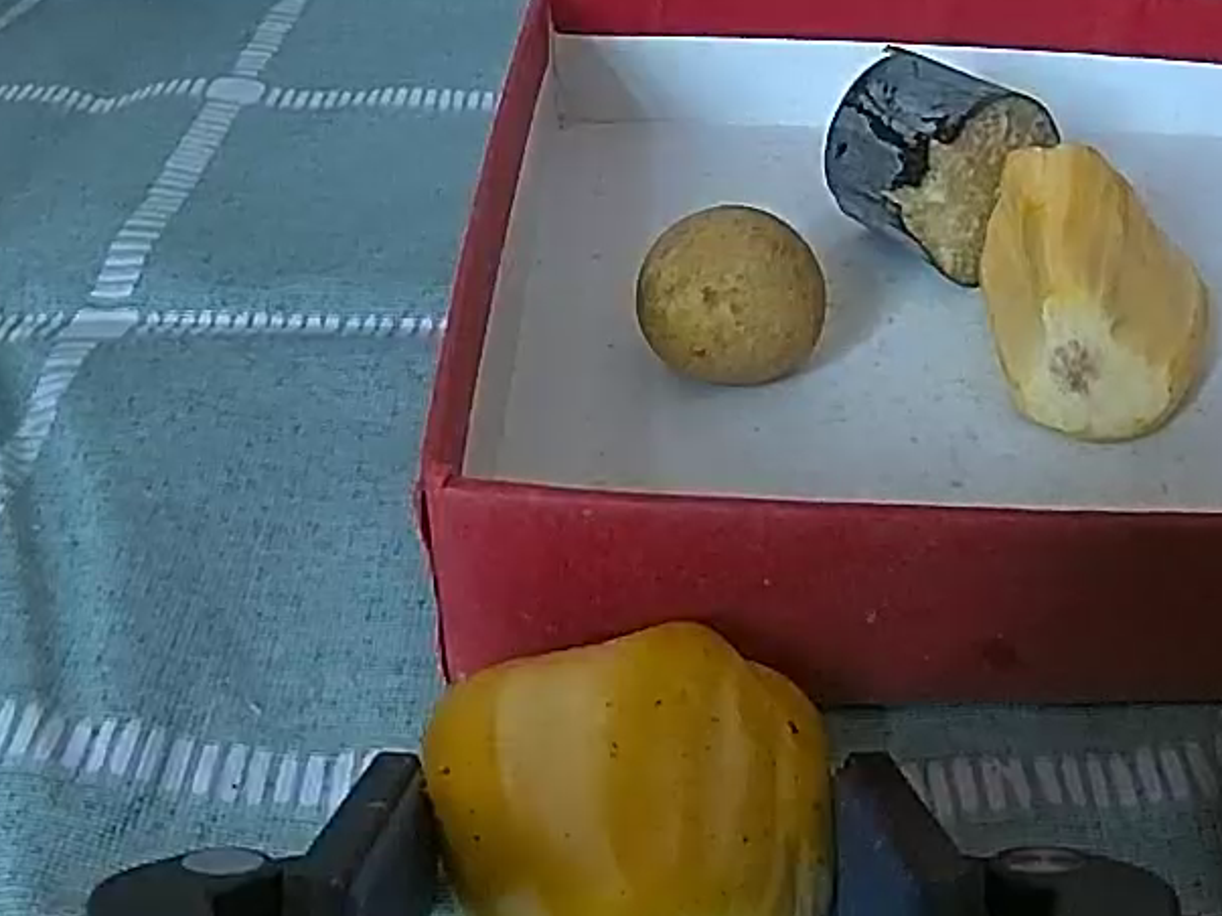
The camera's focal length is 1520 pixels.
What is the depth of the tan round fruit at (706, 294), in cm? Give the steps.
Actual span ≈ 2.9 cm
Opposite edges: (637, 294), (825, 294)
Span in pixels = 825 − 637 = 188 px
Distance from the camera = focal length × actual span ÷ span in pixels = 1520 × 2.9 ÷ 188 = 23.4 cm
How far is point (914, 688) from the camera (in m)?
0.183
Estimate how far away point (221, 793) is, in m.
0.176
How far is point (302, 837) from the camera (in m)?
0.171
